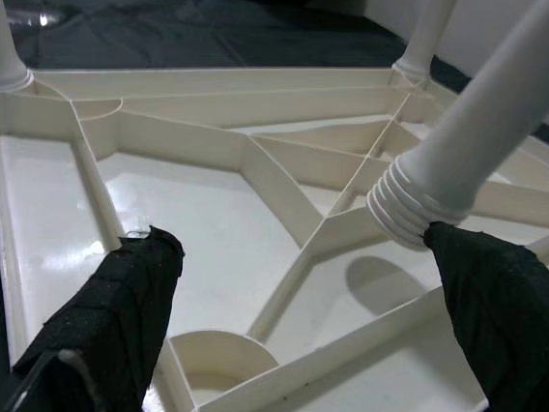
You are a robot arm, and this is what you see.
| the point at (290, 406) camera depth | 0.149 metres. |
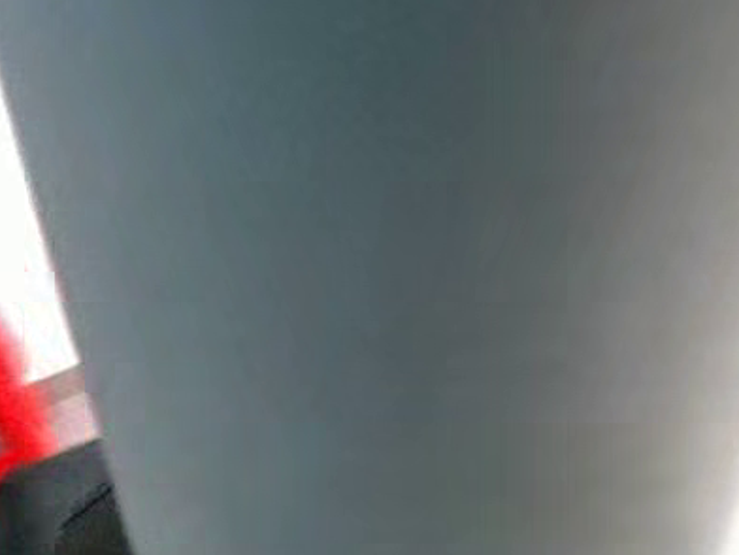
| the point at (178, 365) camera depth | 0.047 metres. |
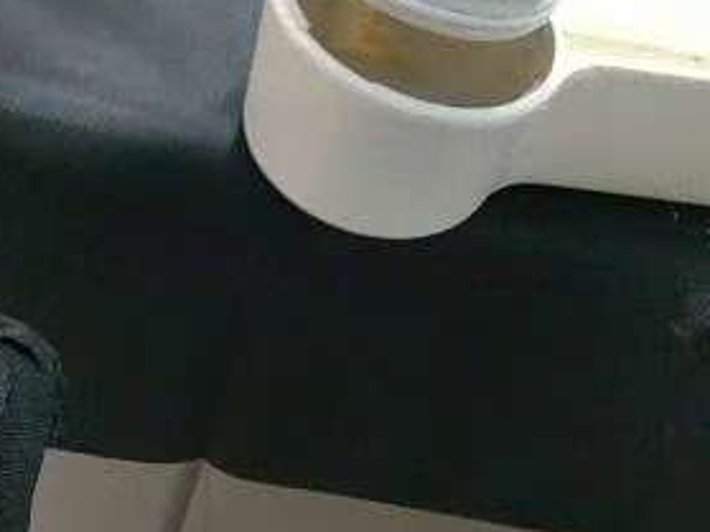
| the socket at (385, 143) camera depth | 0.178 metres. |
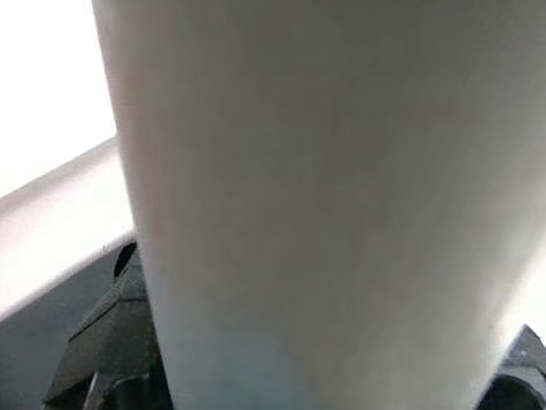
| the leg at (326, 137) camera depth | 0.040 metres. |
